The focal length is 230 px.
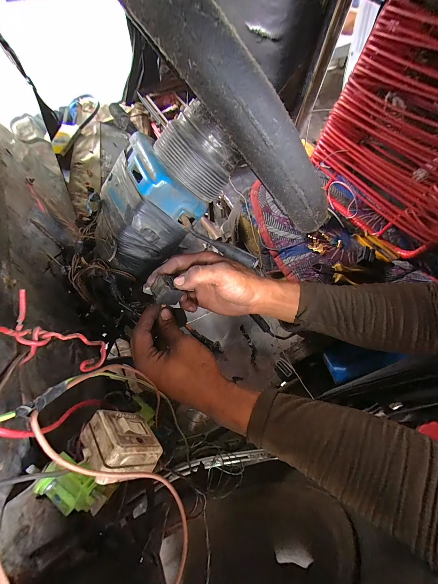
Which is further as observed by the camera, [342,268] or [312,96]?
[312,96]

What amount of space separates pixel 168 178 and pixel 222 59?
0.149 m

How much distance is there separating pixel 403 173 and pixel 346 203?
0.200 metres

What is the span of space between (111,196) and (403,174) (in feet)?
1.884

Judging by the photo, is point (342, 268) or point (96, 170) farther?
point (96, 170)

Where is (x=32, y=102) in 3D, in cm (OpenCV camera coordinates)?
(-72.2, -73.5, 88.7)

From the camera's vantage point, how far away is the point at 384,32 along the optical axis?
0.412 m

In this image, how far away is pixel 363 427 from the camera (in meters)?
0.223

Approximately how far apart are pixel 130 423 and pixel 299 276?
466 mm

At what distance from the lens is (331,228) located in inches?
22.83

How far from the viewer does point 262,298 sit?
29.6 cm

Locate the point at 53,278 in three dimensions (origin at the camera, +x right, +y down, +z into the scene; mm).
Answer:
(-251, -20, 346)

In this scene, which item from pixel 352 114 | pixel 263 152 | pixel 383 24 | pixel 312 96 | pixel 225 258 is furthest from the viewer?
pixel 312 96

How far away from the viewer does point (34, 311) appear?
0.272 m

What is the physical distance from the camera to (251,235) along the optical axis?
2.102ft

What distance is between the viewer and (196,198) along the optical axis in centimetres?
29.2

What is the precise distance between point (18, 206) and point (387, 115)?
71.1 centimetres

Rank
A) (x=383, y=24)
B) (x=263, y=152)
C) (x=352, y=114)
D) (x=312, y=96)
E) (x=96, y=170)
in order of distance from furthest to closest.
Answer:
(x=96, y=170) → (x=312, y=96) → (x=352, y=114) → (x=383, y=24) → (x=263, y=152)

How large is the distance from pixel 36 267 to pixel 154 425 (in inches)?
10.52

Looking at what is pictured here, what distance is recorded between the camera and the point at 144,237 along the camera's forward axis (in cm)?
30.5

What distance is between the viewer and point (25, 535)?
0.165 metres

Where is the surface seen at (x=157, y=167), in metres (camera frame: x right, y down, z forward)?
(-0.073, -0.147, 0.269)

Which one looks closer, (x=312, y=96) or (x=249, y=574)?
(x=249, y=574)
